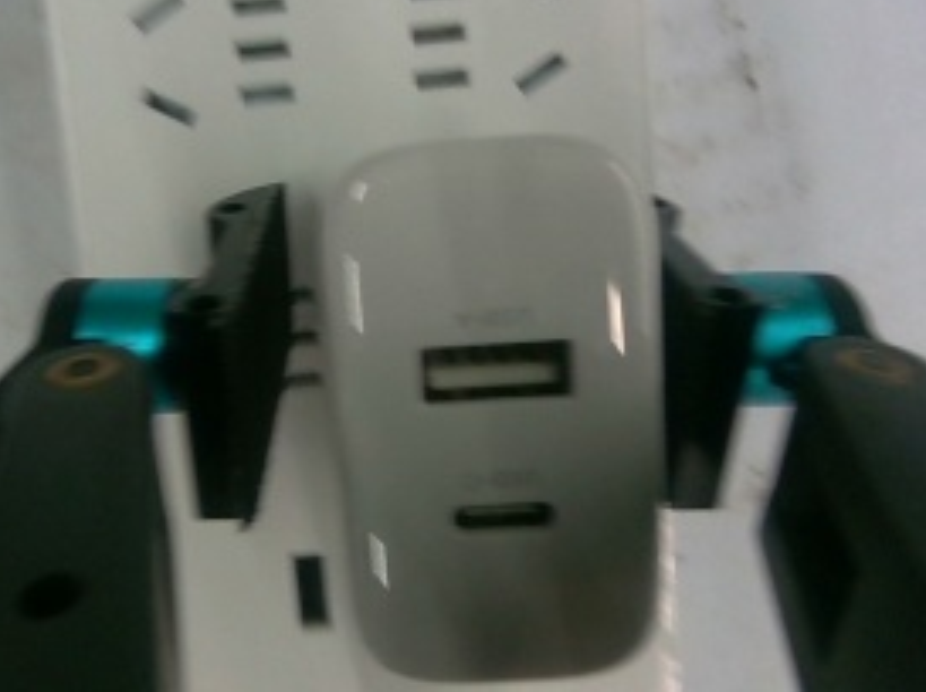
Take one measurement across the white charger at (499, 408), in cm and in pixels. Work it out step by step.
Physical span ≈ 3.5 cm
Edges: (332, 413), (658, 404)
Apparent span = √((658 − 332)² + (413 − 404)²) = 326 px
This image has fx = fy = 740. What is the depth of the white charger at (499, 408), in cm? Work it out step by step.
Depth = focal length × physical span / apparent span = 740 × 3.5 / 326 = 7.9 cm
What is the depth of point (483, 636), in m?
0.085
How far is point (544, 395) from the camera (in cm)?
7.9
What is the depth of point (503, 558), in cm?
8.3
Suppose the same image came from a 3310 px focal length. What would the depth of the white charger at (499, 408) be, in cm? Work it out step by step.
Depth = focal length × physical span / apparent span = 3310 × 3.5 / 326 = 35.5 cm
